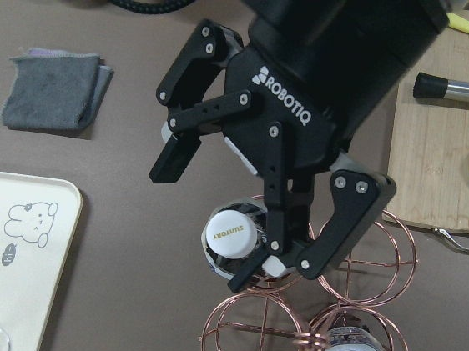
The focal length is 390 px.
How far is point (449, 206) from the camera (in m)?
0.475
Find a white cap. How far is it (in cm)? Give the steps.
Position in the image: (230, 229)
Edges: (231, 210), (231, 258)
Size in pixels = 258 - 210 = 48 px
True size ~ 3.0 cm
Distance = focal length * true size / size in pixels = 390 * 3.0 / 48 = 24.4 cm
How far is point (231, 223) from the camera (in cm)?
23.4
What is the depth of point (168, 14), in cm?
59.1
